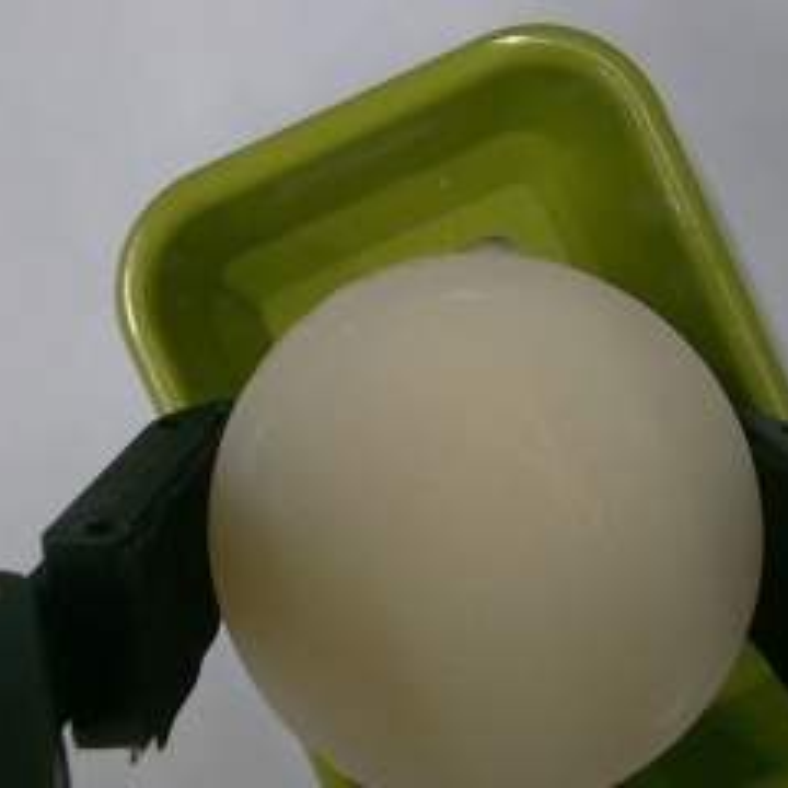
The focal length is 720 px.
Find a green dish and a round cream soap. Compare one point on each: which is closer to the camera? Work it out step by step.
Green dish: at (510, 149), depth ≈ 13.1 cm
Round cream soap: at (490, 530), depth ≈ 7.0 cm
Compare the depths: 7.0 < 13.1
Closer to the camera: round cream soap
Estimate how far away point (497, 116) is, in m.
0.12
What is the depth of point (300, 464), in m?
0.07
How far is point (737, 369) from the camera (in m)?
0.11
